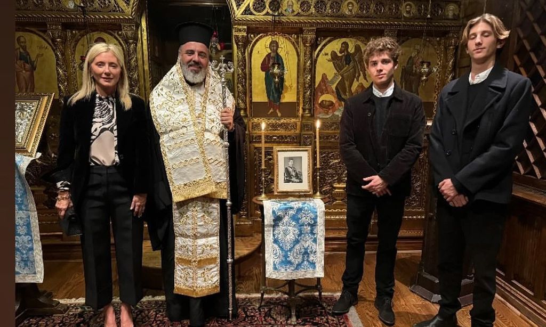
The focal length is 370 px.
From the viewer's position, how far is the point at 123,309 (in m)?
2.66

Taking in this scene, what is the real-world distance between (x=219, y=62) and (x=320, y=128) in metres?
1.45

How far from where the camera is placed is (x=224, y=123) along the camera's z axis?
2586 millimetres

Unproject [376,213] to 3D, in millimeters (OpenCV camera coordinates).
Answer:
(1212, 592, 4367)

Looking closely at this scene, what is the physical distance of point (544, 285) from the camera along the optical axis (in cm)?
274

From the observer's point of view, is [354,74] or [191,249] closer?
[191,249]

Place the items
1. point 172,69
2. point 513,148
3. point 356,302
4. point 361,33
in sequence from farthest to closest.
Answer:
point 361,33 > point 356,302 > point 172,69 > point 513,148

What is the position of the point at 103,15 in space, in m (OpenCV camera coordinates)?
(-1.79, -1.56, 3.92)

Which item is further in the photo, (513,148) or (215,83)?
(215,83)

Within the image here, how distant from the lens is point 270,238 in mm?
2740

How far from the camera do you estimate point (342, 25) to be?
4.08 m

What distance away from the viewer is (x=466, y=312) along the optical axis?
2.94 m

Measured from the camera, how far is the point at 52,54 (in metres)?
4.01

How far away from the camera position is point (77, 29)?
399 cm

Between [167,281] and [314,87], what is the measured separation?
265 centimetres

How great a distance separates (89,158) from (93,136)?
146 mm

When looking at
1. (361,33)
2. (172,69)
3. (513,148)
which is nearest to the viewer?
(513,148)

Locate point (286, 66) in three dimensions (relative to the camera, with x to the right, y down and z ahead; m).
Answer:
(0.15, -1.10, 4.21)

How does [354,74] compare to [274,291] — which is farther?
[354,74]

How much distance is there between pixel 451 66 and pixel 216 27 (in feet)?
9.70

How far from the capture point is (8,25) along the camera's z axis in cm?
32

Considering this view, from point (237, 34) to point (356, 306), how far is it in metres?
2.97

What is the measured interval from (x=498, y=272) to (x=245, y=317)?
2257 millimetres
